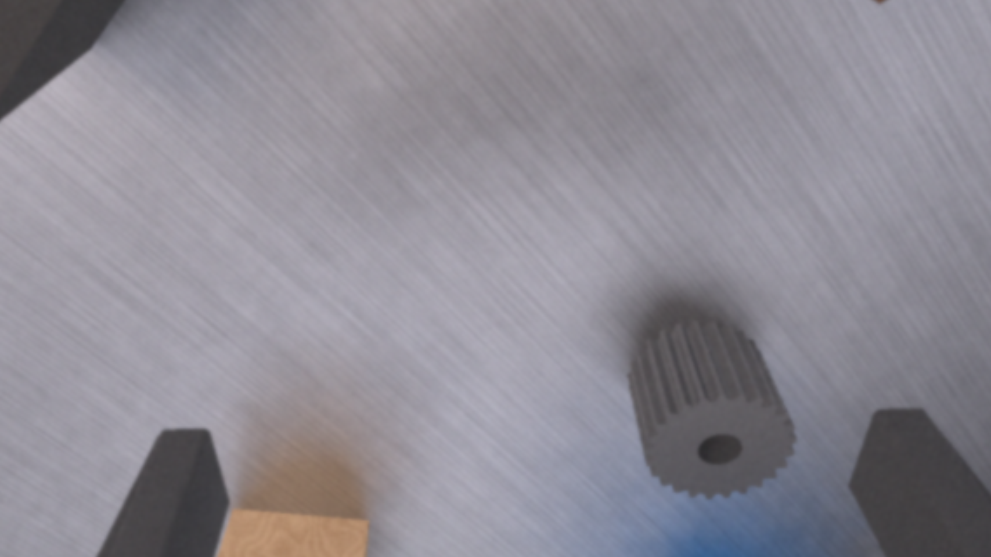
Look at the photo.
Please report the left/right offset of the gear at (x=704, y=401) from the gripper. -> Right by 1.4 inches.
